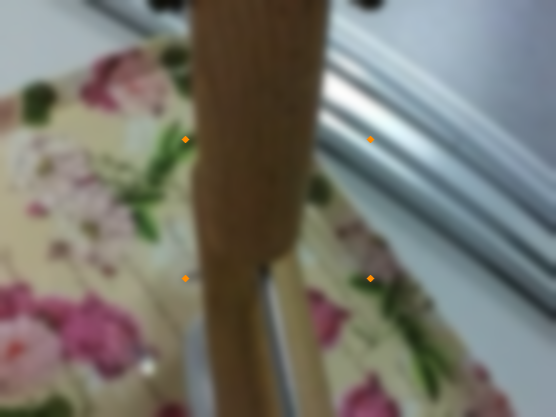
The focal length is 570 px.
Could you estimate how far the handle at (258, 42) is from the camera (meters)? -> 0.09 m
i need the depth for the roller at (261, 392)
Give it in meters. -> 0.13 m
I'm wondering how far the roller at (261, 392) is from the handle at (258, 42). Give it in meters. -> 0.08 m
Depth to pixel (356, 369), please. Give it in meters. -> 0.24 m
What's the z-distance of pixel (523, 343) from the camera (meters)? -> 0.28 m
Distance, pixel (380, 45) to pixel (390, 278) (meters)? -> 0.15 m
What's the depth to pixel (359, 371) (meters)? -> 0.24 m
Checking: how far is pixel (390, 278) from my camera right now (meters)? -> 0.26 m
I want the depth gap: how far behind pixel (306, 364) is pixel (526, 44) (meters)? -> 0.28 m
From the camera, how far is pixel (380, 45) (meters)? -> 0.34 m
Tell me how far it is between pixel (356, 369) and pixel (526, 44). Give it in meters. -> 0.32 m
